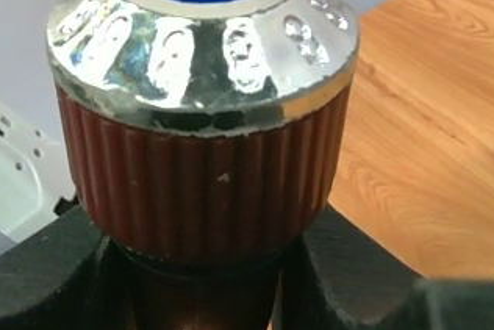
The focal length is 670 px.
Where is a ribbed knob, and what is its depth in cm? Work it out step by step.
Pixel: (205, 43)
Opposite edges: (60, 101), (346, 101)
Apparent span = 346 - 60 = 286 px
True span ≈ 3.3 cm
Depth = focal length · true span / apparent span = 670 · 3.3 / 286 = 7.7 cm
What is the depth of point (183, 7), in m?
0.076
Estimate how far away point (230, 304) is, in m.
0.093
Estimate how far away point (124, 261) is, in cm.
9.5
